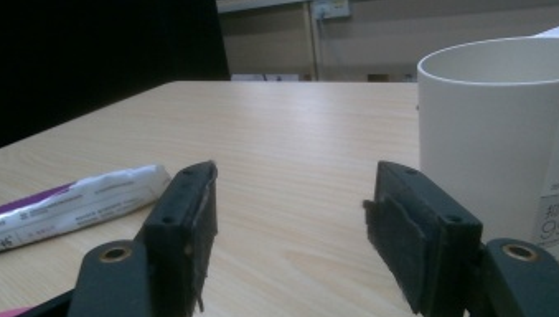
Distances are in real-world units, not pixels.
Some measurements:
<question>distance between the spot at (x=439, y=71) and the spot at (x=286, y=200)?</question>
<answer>Just about 0.13 metres.</answer>
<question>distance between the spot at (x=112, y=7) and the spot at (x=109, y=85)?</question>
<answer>Just about 0.30 metres.</answer>
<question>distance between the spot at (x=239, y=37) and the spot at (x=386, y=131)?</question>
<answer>Just about 1.80 metres.</answer>
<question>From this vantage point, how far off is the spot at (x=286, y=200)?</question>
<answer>I'd say 0.26 metres.</answer>
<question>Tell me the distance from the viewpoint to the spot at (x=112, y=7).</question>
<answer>It's 1.37 metres away.</answer>
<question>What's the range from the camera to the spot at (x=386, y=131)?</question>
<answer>It's roughly 0.32 metres from the lens.</answer>
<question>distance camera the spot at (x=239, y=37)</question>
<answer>Roughly 1.97 metres.</answer>
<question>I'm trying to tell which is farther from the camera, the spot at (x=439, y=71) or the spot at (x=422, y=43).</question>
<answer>Looks like the spot at (x=422, y=43).</answer>
